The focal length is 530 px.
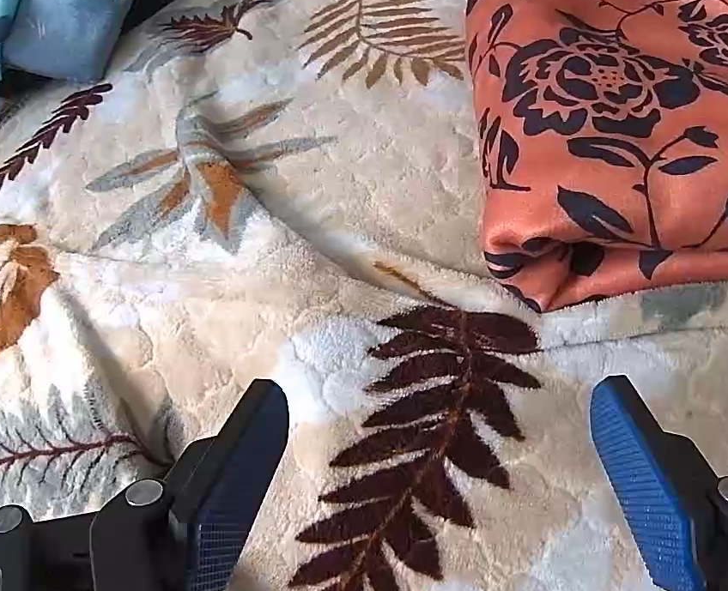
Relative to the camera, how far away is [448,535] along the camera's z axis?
17.3 cm

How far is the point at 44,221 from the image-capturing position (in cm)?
30.0

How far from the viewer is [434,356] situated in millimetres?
209

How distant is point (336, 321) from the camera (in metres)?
0.224

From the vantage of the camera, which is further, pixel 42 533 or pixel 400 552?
pixel 400 552

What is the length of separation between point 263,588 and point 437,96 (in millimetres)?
263

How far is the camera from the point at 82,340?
0.785 feet

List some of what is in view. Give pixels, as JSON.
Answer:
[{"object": "folded orange cloth", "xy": [681, 140]}]

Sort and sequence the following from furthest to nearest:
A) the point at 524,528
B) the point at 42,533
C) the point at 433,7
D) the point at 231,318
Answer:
the point at 433,7
the point at 231,318
the point at 524,528
the point at 42,533

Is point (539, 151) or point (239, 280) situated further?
point (239, 280)

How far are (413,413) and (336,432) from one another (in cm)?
3.0

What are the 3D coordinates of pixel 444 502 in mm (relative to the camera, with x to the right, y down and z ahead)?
(27, 74, 180)

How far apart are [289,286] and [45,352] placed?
0.449 ft

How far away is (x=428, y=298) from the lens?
0.223 meters

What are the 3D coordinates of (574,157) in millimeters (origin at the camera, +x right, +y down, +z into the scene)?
(71, -46, 167)

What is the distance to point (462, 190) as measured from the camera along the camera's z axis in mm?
250

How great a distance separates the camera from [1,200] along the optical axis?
32.4 cm

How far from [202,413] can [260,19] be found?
1.033 ft
